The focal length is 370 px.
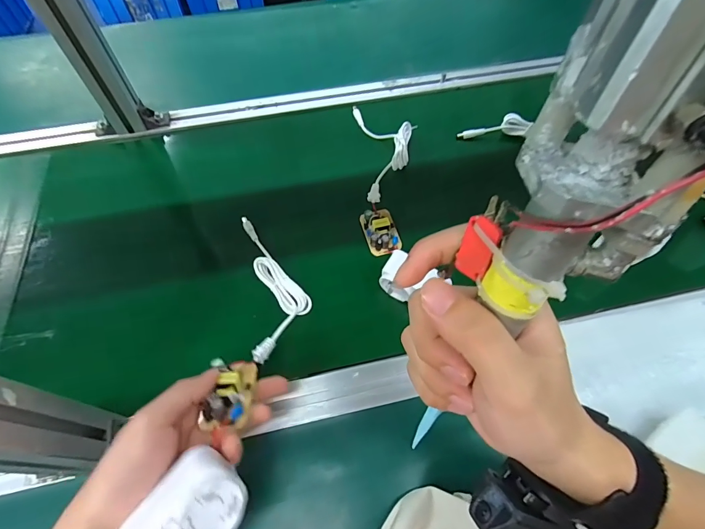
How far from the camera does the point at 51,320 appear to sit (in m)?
0.439

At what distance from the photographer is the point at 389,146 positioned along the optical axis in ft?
1.777

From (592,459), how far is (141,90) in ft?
2.456

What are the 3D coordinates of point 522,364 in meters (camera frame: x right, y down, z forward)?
(0.072, 0.042, 0.157)

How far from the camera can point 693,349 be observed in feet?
1.199

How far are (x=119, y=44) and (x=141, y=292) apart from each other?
0.401 metres

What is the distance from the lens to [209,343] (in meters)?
0.624

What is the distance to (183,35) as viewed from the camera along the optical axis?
2.109 ft

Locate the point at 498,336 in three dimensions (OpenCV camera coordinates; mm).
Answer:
(60, 30, 153)

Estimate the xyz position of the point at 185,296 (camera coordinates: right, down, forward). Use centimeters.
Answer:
(-27.0, 5.1, 60.6)

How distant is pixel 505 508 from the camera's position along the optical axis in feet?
0.695

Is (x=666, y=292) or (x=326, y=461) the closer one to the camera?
(x=326, y=461)

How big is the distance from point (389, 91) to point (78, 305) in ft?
1.783

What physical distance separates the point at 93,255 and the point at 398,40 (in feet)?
1.971

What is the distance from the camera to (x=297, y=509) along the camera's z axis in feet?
1.042

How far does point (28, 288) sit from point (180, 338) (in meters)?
0.209

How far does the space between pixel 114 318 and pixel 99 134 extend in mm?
272

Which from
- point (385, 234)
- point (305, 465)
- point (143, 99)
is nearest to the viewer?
point (305, 465)

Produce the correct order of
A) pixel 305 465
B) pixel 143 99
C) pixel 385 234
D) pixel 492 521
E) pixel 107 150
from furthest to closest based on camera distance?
pixel 143 99 → pixel 107 150 → pixel 385 234 → pixel 305 465 → pixel 492 521

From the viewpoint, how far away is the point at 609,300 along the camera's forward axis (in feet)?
1.720

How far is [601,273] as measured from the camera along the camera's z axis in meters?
0.145

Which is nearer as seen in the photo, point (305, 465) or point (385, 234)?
point (305, 465)

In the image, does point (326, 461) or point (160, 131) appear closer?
point (326, 461)
